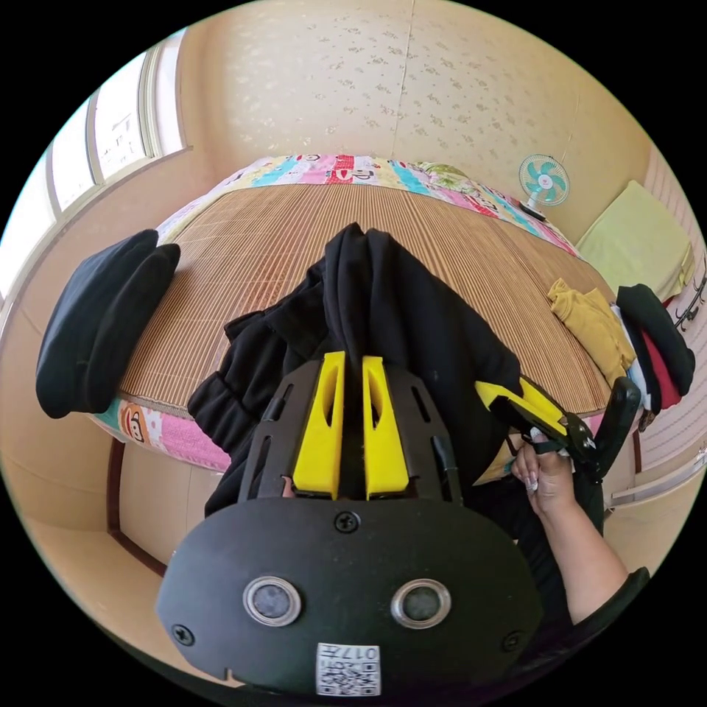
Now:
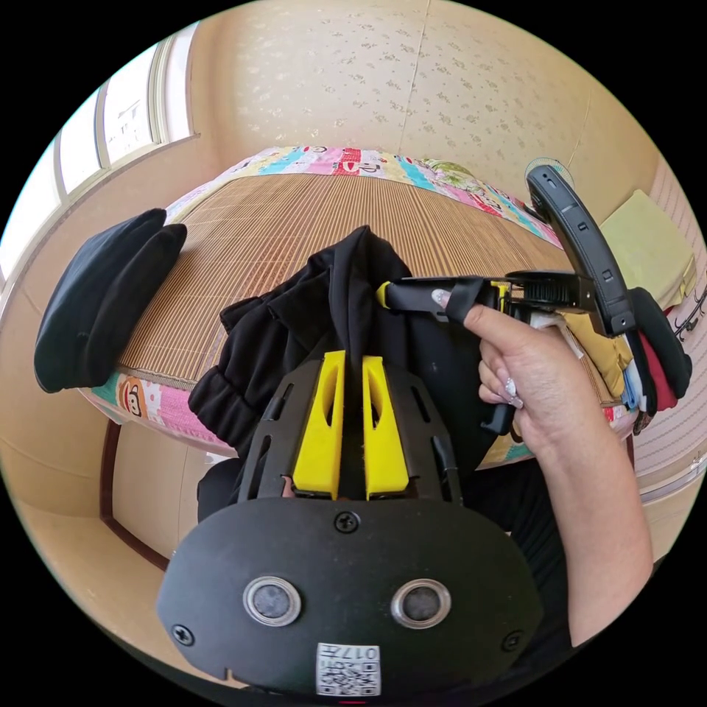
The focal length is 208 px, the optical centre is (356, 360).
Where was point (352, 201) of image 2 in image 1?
[346, 211]
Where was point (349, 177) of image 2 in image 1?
[342, 185]
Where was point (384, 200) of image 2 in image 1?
[378, 208]
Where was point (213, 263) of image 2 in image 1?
[208, 283]
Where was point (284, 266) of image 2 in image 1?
[278, 286]
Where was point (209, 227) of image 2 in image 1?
[203, 245]
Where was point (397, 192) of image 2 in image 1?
[390, 199]
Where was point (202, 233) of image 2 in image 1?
[195, 251]
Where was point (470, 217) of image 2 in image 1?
[466, 220]
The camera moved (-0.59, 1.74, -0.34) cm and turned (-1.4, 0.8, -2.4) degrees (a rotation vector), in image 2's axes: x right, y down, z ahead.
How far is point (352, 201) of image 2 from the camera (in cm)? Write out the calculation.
Same point in image 1: (346, 211)
Lens distortion: too large to triangulate
Depth by eye ≈ 41.0 cm
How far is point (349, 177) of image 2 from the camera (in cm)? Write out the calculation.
Same point in image 1: (342, 185)
Lens distortion: too large to triangulate
Depth by eye ≈ 52.2 cm
